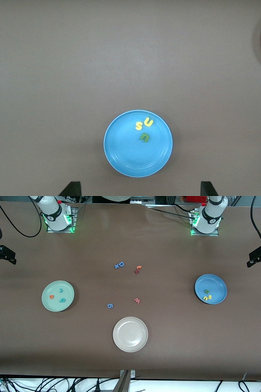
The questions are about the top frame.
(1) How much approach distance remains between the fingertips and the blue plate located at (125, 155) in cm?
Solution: 42.7 centimetres
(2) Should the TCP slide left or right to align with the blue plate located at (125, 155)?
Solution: left
